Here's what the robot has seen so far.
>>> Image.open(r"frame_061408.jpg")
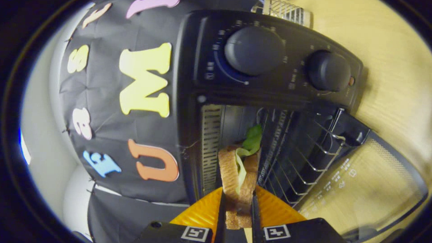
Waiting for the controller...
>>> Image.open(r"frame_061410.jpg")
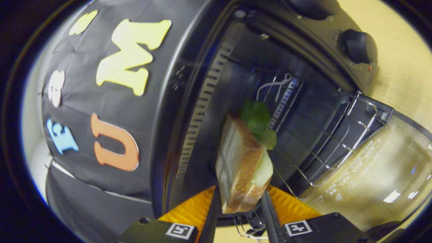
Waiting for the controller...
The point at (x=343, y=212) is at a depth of 7.5cm.
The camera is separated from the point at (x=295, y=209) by 7.6cm.
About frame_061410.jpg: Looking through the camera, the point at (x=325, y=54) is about 7.2cm away.
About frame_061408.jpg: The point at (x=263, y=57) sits 7.1cm from the camera.
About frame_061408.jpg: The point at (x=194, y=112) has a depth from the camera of 10.0cm.
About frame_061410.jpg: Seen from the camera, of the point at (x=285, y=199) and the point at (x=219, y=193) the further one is the point at (x=219, y=193).
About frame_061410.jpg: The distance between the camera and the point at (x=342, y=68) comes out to 7.5cm.
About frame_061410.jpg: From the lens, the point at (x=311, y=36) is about 6.2cm away.
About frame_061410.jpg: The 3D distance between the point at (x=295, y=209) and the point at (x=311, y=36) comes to 14.1cm.
